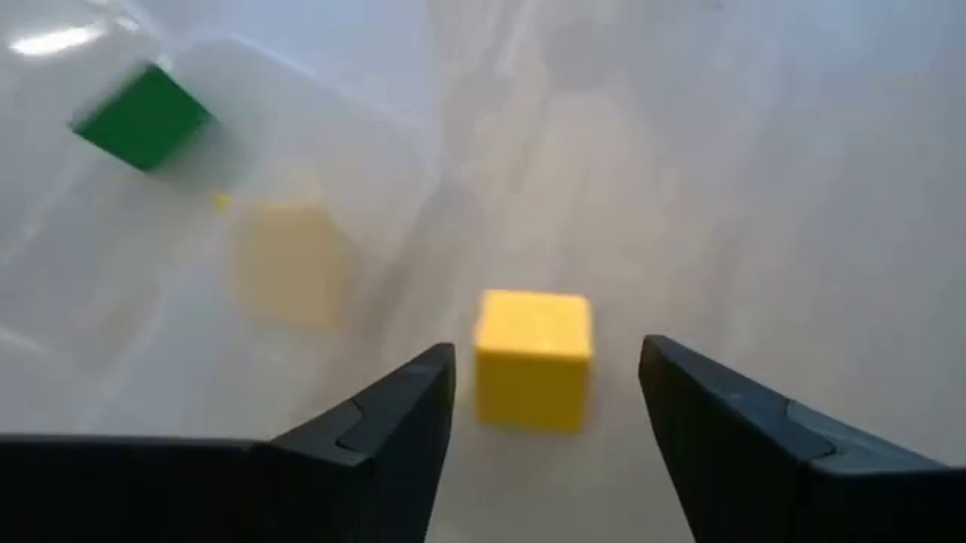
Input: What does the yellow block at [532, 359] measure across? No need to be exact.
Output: Around 3 cm
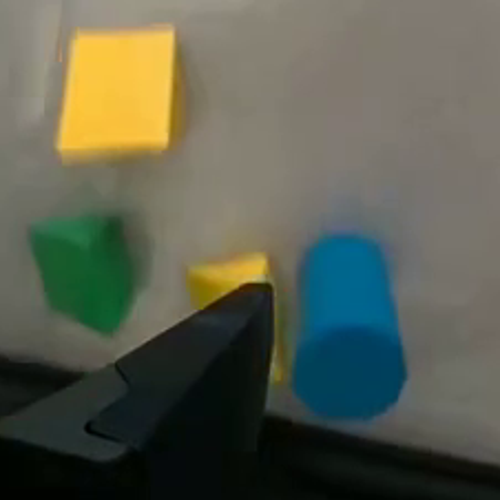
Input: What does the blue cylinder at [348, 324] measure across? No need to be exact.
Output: Around 3 cm
